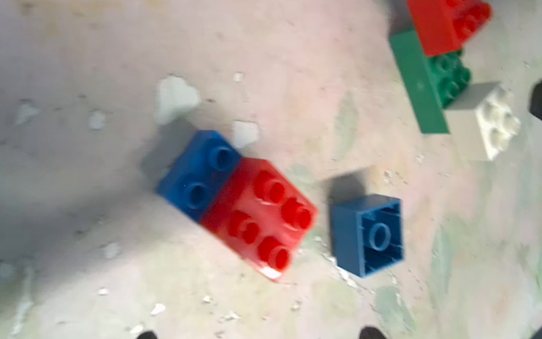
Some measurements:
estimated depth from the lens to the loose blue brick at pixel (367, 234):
0.177 metres
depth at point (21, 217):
0.118 metres
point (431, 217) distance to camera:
0.235 metres
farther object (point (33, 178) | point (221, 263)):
Point (221, 263)
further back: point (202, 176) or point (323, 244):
Point (323, 244)
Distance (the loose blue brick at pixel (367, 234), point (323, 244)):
0.025 metres
